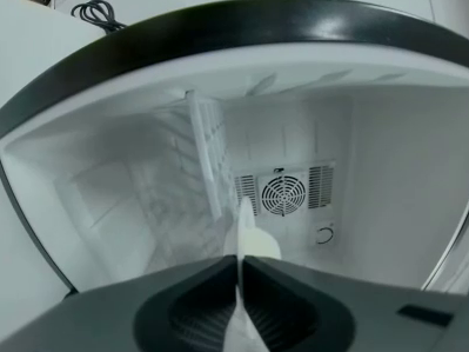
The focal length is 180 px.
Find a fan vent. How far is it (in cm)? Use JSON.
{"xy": [282, 196], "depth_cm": 30.5}
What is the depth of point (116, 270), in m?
0.191
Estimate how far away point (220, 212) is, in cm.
14.0
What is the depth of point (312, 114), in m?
0.267
